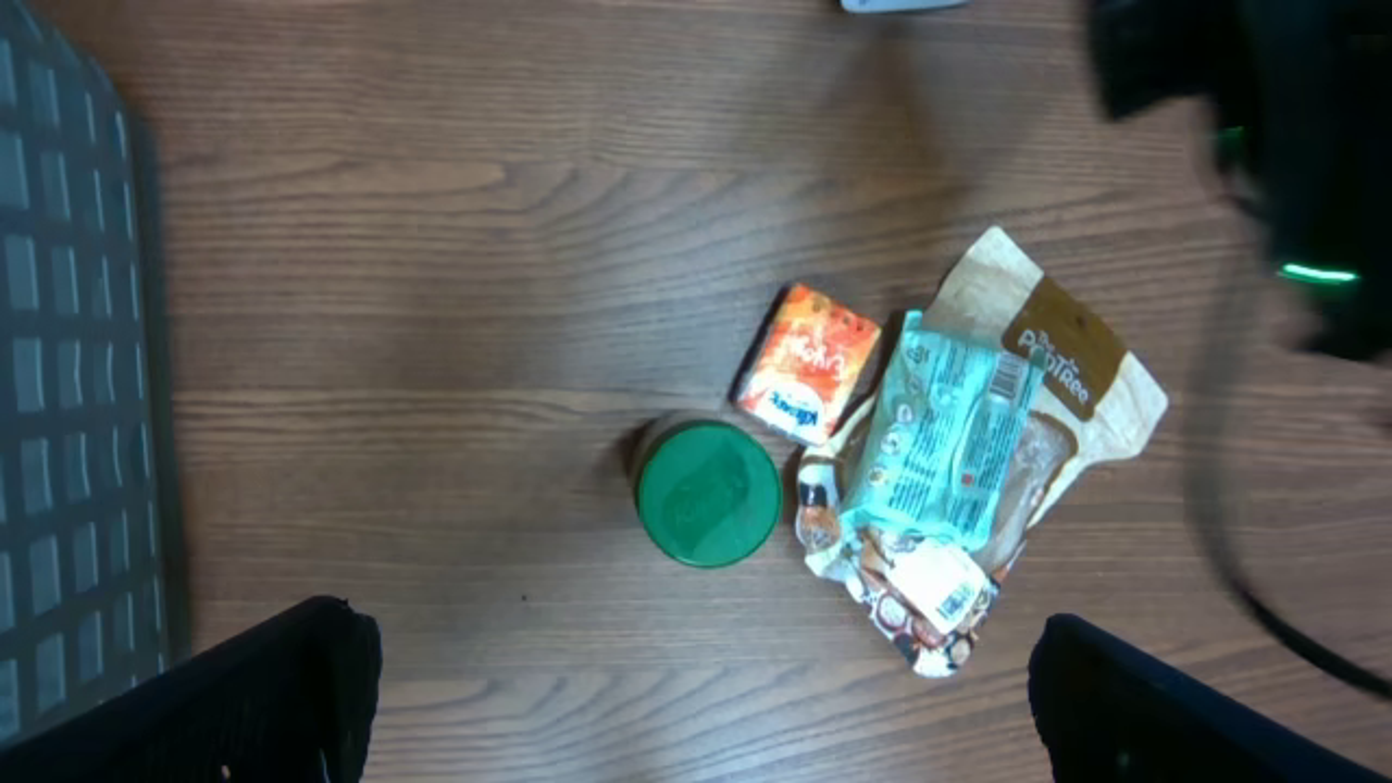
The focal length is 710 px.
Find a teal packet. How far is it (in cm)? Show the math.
Pixel: (960, 388)
Endpoints: (910, 534), (975, 342)
Size in pixels = √((975 - 910)² + (534 - 342)²) = 203 px
Real size ≈ 10.7 cm
Depth = focal length · real size / size in pixels = 710 · 10.7 / 203 = 37.4 cm
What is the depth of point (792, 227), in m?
0.402
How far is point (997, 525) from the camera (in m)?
0.394
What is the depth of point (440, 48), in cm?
37.4
